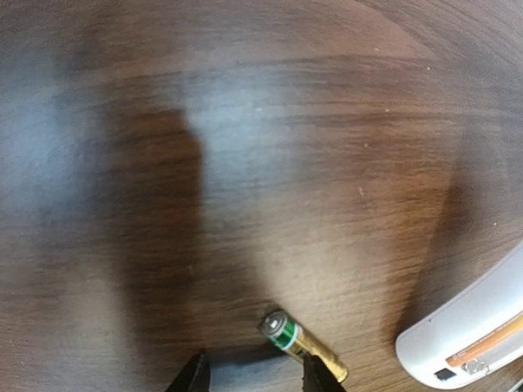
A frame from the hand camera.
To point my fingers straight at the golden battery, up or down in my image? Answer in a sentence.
To face the golden battery head-on, the arm should shift in its camera frame up.
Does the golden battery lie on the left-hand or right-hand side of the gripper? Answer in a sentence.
To center on the golden battery, the arm must translate right.
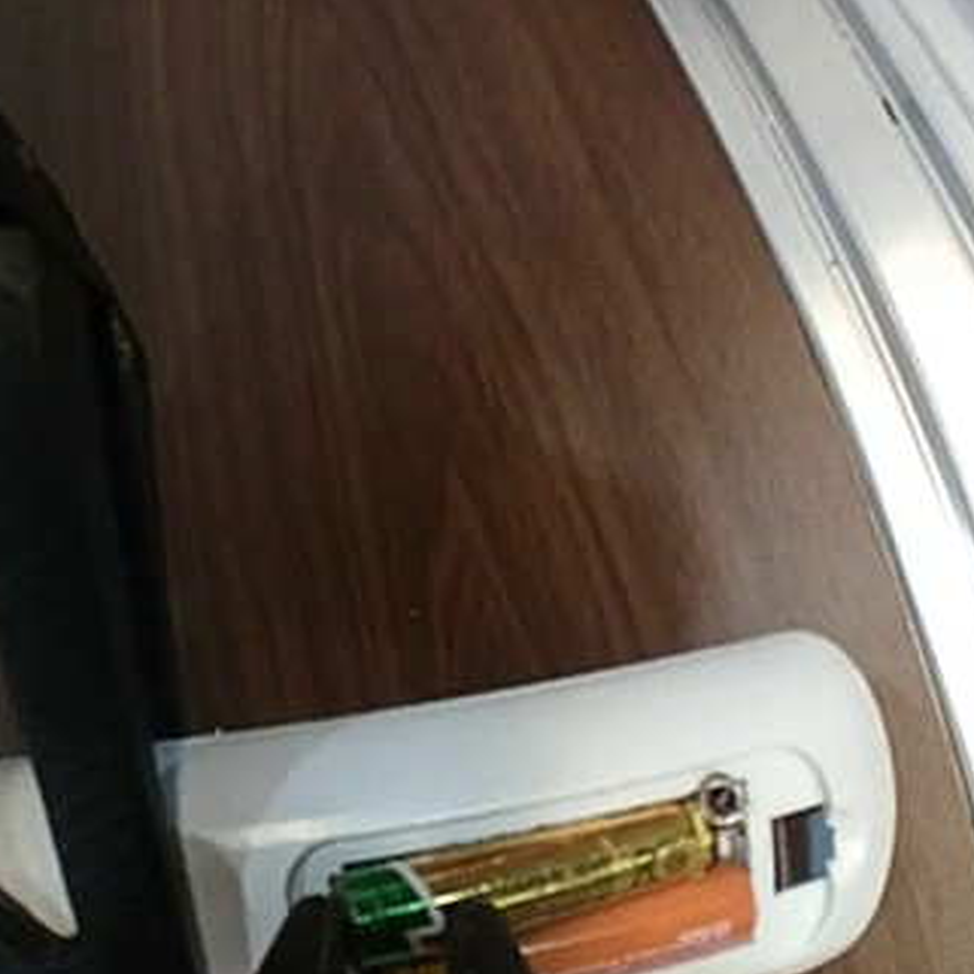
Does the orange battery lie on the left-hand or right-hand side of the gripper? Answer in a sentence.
To center on the orange battery, the arm must translate right.
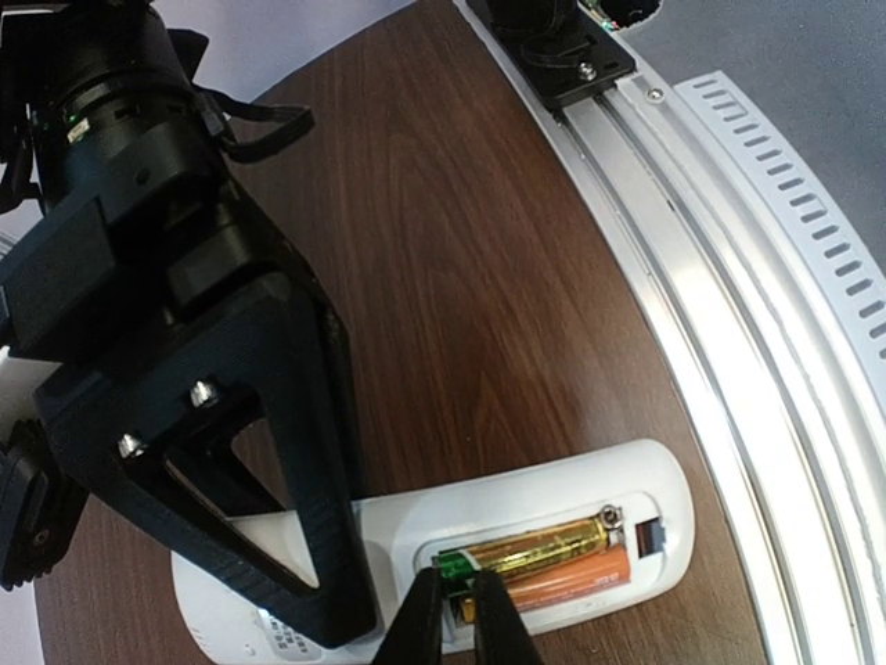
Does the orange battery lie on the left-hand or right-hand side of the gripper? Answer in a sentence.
To center on the orange battery, the arm must translate right.
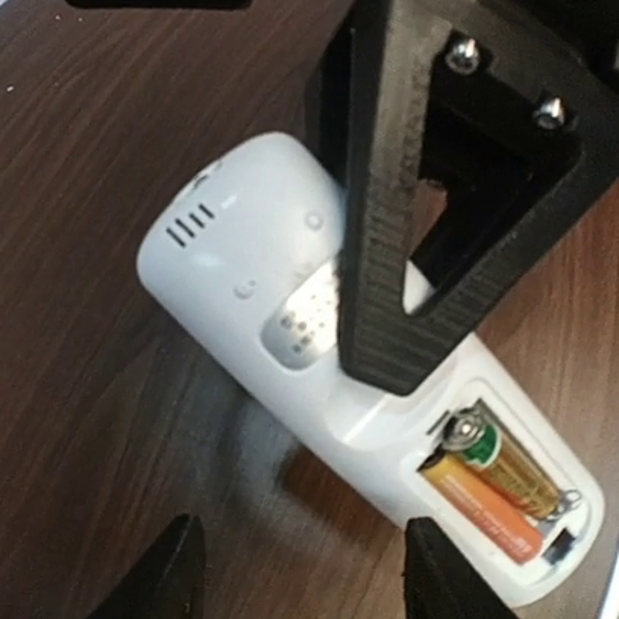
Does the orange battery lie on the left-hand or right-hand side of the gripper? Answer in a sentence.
To center on the orange battery, the arm must translate right.
